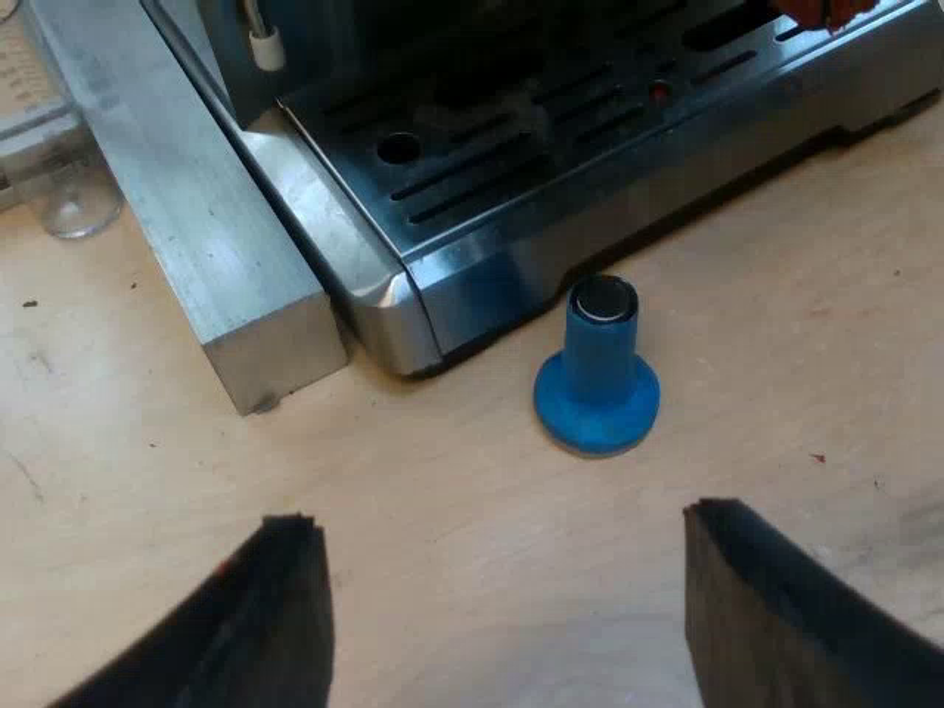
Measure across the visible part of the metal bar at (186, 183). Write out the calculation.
Real span ≈ 5.0 cm
Edge pixels: (133, 212), (238, 156)
Apparent span = √((238 − 133)² + (212 − 156)²) = 119 px
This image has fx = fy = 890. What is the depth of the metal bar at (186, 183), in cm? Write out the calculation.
Depth = focal length × real span ÷ apparent span = 890 × 5.0 ÷ 119 = 37.4 cm
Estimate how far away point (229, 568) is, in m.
0.099
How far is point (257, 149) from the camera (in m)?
0.394
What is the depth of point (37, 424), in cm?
38.4
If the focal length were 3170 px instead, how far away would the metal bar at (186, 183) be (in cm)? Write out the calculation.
Depth = focal length × real span ÷ apparent span = 3170 × 5.0 ÷ 119 = 133.2 cm
